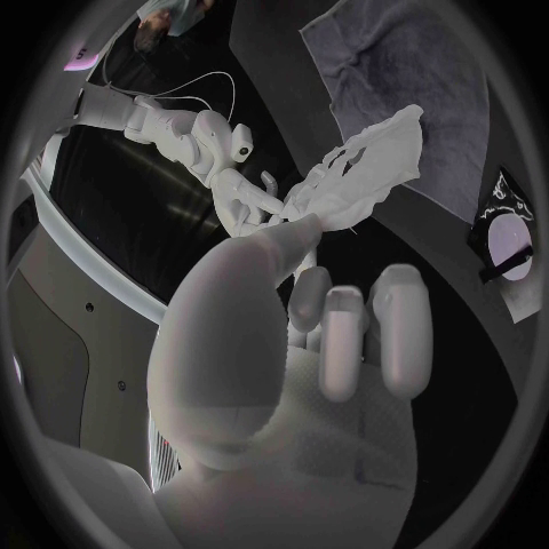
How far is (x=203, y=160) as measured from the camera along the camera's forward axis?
254mm

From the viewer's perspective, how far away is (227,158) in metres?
0.255

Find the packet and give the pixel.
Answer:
(506, 229)

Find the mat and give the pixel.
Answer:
(412, 86)

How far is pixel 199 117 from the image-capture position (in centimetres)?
21.4

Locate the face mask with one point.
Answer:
(366, 172)

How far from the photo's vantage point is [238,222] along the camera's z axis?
28.7cm

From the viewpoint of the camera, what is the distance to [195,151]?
23.5 centimetres

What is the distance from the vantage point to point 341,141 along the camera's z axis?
0.963 feet

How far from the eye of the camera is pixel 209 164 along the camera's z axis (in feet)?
0.859

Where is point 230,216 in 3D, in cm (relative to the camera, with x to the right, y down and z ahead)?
(-9.0, -8.9, 28.2)

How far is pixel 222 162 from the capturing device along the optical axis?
0.255 m

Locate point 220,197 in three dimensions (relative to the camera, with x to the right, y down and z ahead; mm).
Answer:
(-110, -118, 271)
